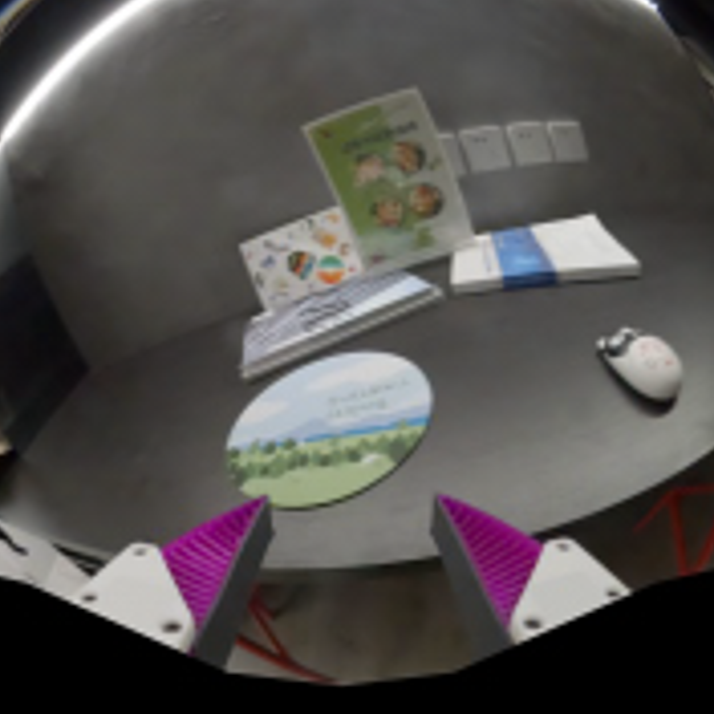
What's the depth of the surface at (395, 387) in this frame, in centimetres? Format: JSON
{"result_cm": 35.5}
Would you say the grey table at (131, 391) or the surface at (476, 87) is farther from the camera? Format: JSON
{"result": "grey table at (131, 391)"}
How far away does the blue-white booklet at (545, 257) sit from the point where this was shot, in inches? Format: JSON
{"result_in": 18.3}
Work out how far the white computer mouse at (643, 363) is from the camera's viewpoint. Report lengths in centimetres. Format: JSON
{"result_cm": 22.1}
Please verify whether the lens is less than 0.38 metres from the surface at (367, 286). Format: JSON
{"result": false}
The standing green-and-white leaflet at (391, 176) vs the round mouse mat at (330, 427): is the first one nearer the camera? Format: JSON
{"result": false}
